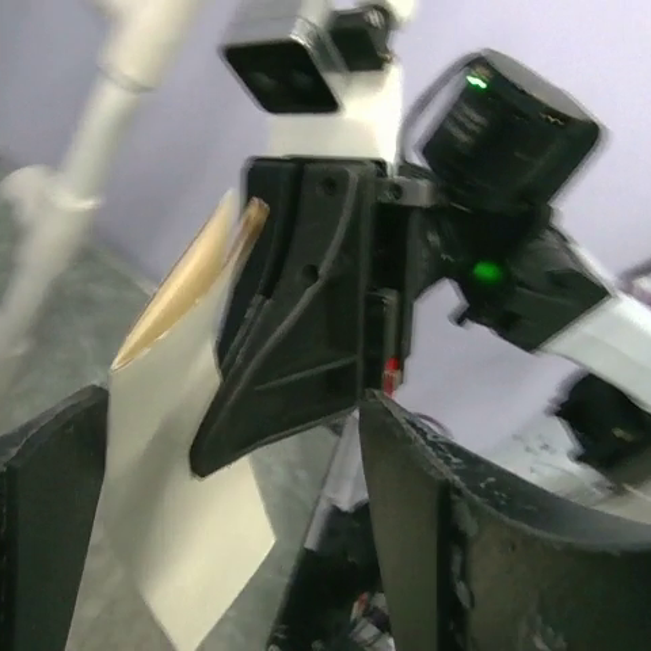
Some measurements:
measured fingertip distance to the envelope at (185, 522) = 9.0 centimetres
